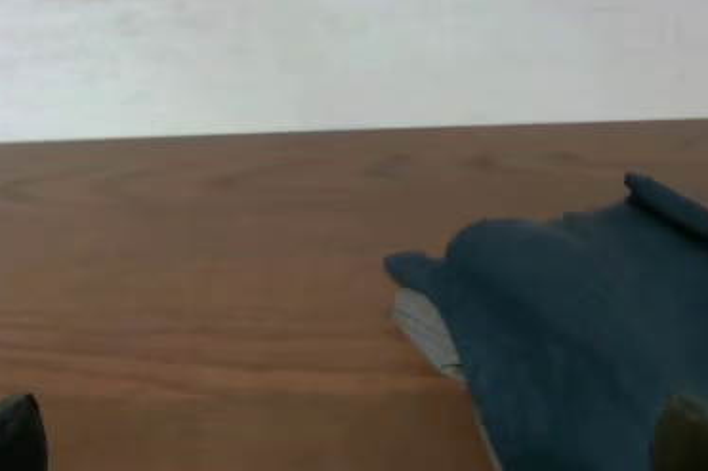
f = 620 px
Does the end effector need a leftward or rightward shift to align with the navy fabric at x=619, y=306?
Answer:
Right, judging by the image.
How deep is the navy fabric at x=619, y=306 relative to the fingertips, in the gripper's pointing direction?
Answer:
Around 20.6 centimeters to go.
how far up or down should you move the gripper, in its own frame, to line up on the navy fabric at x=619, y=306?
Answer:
You'd move 10.7 centimeters down.
